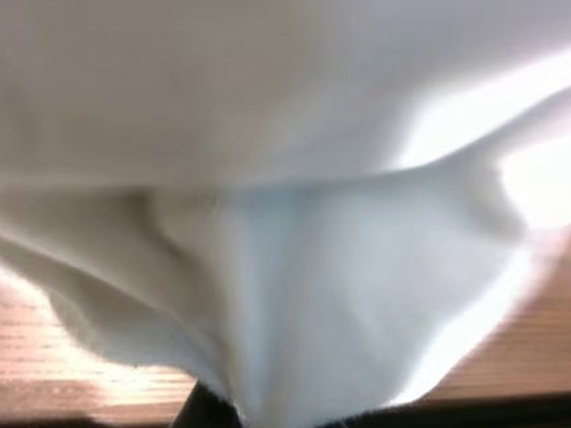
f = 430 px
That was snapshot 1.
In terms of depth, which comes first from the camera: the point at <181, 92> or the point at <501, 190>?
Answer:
the point at <181, 92>
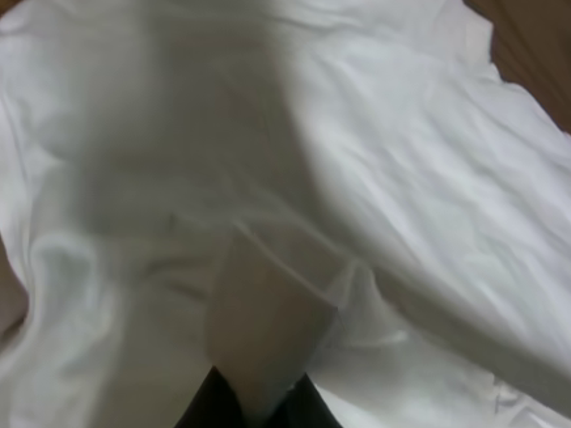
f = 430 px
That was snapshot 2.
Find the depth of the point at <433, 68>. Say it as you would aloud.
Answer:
twenty-nine centimetres
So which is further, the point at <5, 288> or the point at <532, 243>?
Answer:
the point at <532, 243>
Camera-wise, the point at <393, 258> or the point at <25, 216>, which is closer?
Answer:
the point at <25, 216>
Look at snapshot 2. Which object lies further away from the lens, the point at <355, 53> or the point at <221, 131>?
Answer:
the point at <355, 53>
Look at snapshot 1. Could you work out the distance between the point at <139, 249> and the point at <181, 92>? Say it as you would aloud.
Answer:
four centimetres
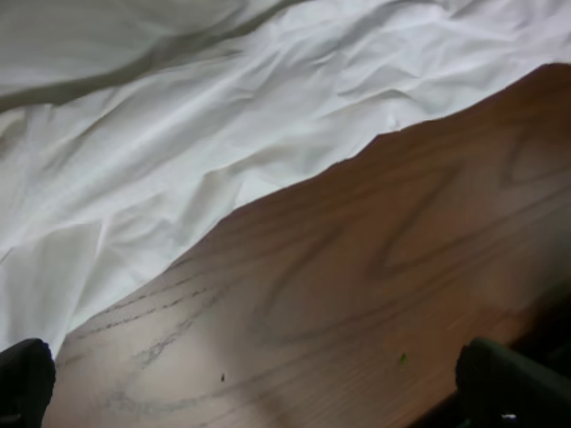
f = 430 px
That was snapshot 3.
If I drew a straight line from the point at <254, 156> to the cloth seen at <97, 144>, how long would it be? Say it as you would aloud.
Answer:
eight centimetres
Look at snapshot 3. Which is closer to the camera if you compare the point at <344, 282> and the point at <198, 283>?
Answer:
the point at <198, 283>
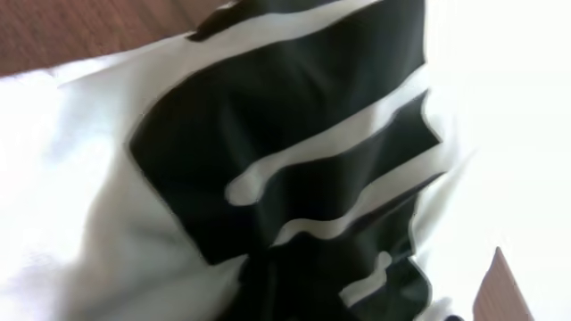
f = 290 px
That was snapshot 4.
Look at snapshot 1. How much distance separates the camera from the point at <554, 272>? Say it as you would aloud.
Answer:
seventeen centimetres
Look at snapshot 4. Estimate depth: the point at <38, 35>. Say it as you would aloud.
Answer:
eight centimetres
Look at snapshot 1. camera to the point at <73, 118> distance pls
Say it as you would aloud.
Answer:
eight centimetres
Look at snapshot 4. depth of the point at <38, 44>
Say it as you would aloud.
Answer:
eight centimetres
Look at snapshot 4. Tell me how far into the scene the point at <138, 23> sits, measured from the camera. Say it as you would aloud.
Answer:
ten centimetres
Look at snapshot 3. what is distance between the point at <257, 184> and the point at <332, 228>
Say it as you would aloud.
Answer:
eight centimetres
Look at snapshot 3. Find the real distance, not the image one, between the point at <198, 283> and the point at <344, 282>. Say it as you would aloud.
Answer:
eleven centimetres
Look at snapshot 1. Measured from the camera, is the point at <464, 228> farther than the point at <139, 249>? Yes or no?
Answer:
yes
